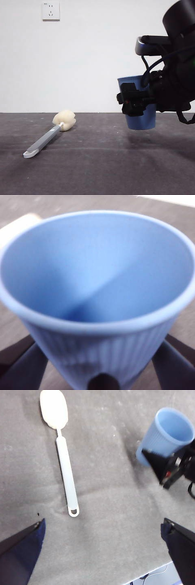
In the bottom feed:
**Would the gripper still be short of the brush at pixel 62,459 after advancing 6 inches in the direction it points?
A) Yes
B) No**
A

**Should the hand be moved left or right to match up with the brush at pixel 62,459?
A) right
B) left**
B

